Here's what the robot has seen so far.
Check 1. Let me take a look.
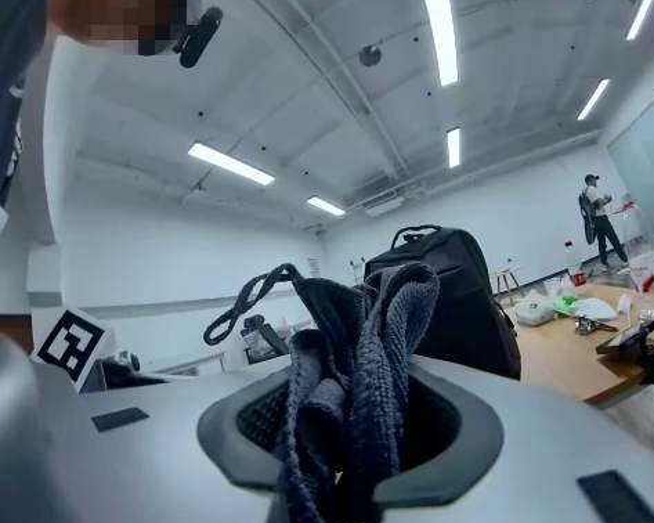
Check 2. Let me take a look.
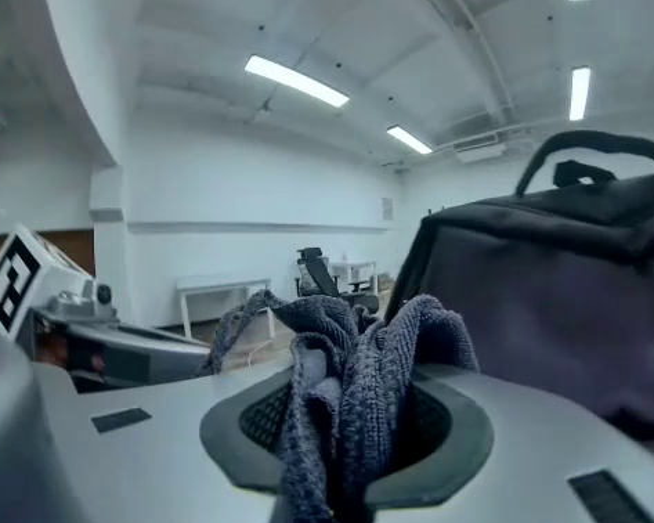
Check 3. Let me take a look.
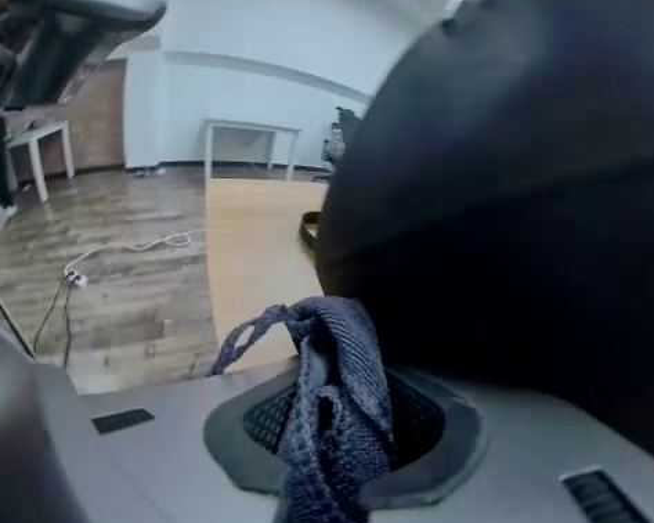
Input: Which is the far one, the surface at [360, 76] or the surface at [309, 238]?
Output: the surface at [360, 76]
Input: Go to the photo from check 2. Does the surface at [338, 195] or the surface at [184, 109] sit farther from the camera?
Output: the surface at [338, 195]
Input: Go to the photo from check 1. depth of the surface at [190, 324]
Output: approximately 2.82 m
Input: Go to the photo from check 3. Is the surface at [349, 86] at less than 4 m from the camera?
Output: yes
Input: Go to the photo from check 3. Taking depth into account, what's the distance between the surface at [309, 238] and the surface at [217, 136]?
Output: approximately 3.16 m
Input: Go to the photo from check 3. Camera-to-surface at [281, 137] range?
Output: approximately 2.90 m
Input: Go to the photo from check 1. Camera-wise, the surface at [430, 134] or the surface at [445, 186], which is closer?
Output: the surface at [430, 134]
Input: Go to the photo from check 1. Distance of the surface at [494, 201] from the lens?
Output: approximately 3.75 m
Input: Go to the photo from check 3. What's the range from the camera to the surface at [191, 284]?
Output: approximately 1.14 m
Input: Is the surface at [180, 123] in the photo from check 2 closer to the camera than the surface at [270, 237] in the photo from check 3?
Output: no
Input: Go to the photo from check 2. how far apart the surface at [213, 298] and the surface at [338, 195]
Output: approximately 2.86 m
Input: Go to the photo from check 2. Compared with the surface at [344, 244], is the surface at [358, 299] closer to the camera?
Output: yes
